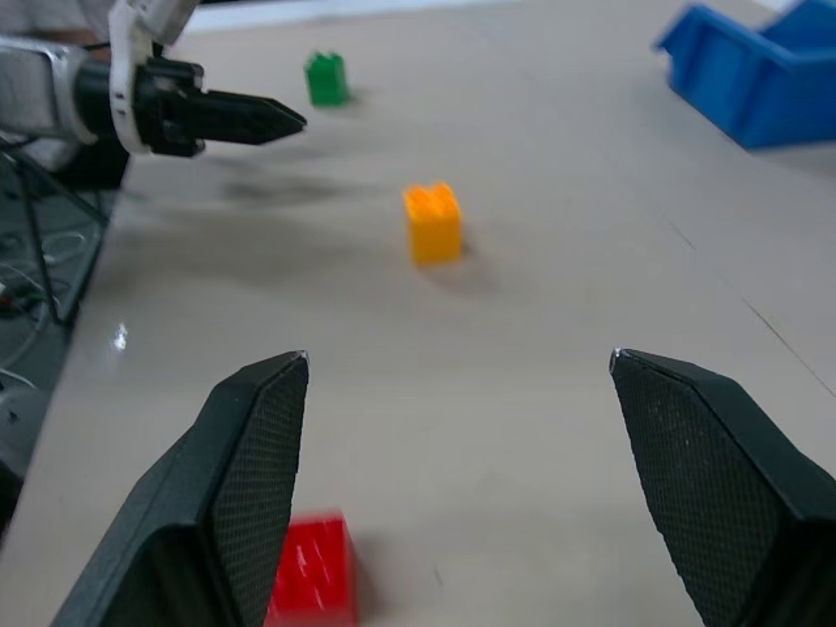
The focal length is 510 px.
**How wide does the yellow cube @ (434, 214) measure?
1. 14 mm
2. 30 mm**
2.

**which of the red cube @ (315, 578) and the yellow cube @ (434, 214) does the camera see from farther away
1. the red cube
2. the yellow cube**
2.

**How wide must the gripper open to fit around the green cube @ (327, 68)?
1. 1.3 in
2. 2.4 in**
1.

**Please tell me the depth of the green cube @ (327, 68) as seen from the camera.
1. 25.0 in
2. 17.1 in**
2.

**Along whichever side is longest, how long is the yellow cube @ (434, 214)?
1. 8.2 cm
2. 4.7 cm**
2.

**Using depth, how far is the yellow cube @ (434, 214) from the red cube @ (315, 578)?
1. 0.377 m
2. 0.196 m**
2.

